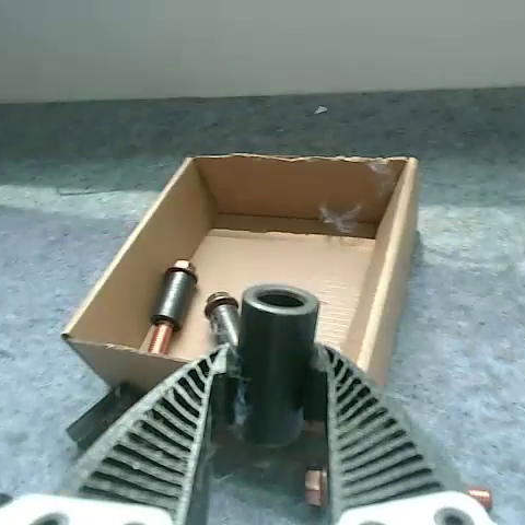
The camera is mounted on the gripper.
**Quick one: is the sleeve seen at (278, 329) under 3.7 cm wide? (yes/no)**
Yes

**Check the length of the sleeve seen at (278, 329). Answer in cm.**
3.7 cm

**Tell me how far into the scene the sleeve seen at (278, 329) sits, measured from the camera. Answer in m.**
0.102 m

